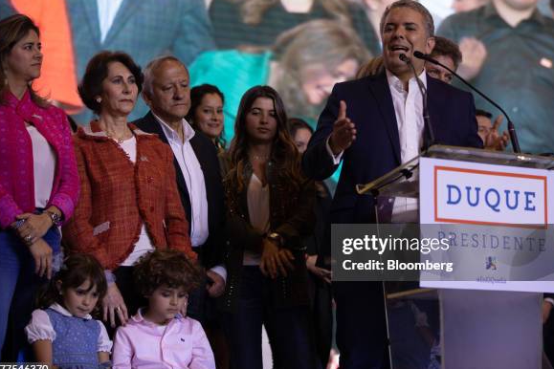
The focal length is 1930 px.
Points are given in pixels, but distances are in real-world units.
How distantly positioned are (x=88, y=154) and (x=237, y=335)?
48.3 inches

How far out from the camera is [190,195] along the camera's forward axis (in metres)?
7.70

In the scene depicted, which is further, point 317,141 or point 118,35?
point 118,35

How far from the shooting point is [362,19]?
12713 mm

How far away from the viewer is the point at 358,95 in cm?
690

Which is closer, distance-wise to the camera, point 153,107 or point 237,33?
point 153,107

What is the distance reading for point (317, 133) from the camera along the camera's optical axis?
6825mm

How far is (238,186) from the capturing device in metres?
8.30

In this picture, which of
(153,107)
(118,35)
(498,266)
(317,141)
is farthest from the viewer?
(118,35)

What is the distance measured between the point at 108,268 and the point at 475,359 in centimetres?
162

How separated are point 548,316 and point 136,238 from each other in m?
2.66

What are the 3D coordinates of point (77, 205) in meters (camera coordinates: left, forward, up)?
(0.70, 6.79, -0.07)

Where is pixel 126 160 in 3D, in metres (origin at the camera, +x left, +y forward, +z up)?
(0.54, 7.00, 0.09)

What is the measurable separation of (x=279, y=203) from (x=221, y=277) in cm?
54

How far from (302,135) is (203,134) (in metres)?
2.09

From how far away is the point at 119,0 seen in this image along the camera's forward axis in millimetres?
11760

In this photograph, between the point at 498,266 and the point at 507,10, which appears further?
the point at 507,10

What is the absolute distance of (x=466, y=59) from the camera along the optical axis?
13.2m

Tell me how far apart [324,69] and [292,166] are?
14.4ft

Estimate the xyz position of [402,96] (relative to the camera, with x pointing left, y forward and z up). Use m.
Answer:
(-0.45, 6.89, 0.32)

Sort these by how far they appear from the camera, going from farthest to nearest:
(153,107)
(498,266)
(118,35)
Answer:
(118,35) → (153,107) → (498,266)

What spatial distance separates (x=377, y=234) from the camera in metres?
6.12

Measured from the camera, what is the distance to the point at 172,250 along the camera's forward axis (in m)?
6.92
